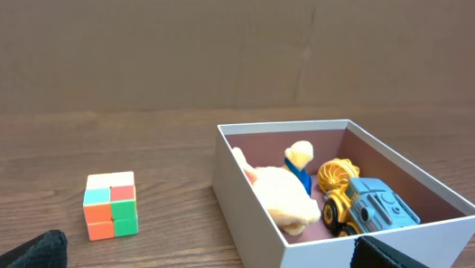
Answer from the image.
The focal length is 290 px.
(1) Quick one: tapping the yellow plush duck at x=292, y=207 to move it nearer the cube at x=111, y=213. right or left side, as seen in the image?
(A) right
(B) left
Solution: A
(2) Approaching the yellow plush duck to sweep it apart from the cube at x=111, y=213: come at it from the left or right, in camera terms?
(A) right
(B) left
Solution: B
